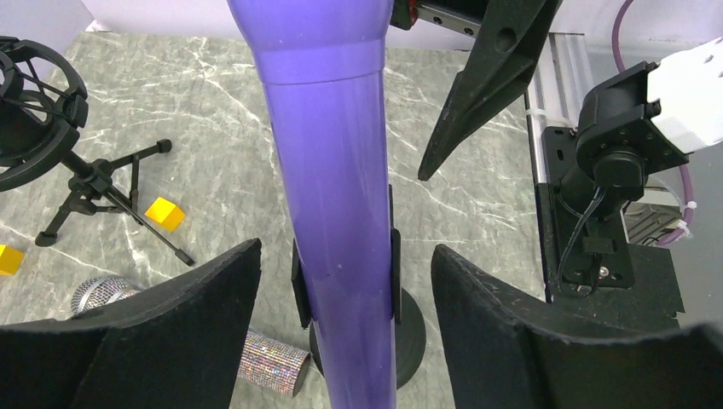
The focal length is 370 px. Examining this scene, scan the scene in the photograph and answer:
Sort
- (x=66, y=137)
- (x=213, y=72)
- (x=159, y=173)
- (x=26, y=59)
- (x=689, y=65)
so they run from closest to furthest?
(x=66, y=137) < (x=26, y=59) < (x=689, y=65) < (x=159, y=173) < (x=213, y=72)

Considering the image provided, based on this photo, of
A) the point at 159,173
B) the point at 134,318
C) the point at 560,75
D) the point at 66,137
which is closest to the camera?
the point at 134,318

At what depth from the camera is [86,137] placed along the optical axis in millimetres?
489

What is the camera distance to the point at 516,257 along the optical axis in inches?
15.15

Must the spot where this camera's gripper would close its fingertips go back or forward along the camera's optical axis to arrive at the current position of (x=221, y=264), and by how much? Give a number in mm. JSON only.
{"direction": "back", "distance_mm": 37}

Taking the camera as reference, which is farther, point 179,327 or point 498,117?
point 498,117

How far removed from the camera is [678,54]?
10.72 inches

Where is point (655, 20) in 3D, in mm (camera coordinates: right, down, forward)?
(417, -264, 515)

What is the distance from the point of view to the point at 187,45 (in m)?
0.575

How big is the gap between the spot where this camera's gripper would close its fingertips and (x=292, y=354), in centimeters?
20.8

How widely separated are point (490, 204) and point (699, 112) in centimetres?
19.7

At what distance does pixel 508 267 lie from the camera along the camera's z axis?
0.380m

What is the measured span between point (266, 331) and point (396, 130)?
284mm

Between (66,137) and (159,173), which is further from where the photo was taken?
(159,173)

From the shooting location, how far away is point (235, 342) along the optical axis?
12.1cm

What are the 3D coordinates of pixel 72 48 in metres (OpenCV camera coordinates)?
(-0.460, -0.254, 0.582)

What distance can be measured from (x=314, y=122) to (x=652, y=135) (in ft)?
0.961

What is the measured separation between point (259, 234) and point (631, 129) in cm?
35.7

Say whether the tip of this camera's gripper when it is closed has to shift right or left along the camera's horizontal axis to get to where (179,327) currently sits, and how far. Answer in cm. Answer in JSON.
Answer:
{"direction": "left", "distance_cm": 3.5}

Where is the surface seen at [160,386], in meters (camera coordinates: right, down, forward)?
(-0.041, 0.037, 0.075)

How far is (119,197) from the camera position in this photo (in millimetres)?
388

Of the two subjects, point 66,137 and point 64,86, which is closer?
point 66,137

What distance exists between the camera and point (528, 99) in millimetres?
493

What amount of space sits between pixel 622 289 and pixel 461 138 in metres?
0.286

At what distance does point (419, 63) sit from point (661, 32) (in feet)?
1.164

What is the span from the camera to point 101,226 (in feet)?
1.388

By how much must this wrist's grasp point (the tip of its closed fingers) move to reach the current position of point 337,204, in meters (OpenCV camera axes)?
(-0.001, -0.018, -0.041)
